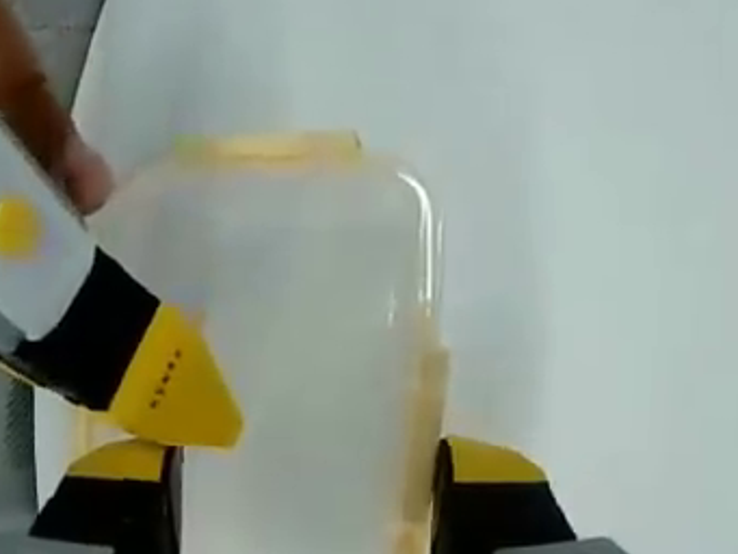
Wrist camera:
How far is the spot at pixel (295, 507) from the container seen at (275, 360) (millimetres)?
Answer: 70
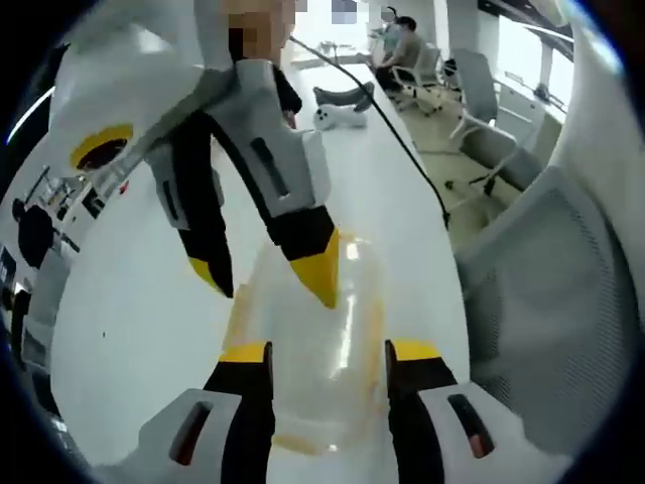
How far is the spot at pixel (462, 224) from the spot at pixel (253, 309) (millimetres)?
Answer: 1328
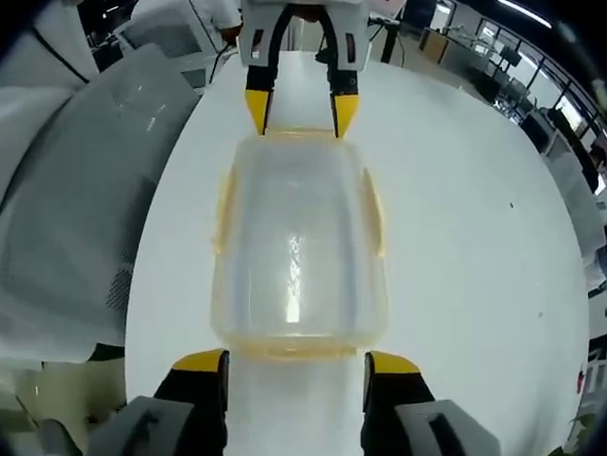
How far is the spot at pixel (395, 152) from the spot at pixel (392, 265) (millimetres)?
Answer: 177
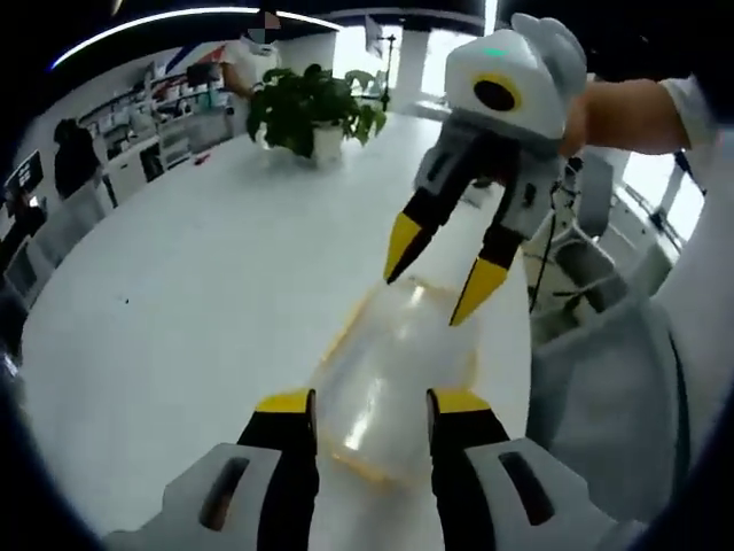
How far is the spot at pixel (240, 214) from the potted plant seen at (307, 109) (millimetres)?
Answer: 286
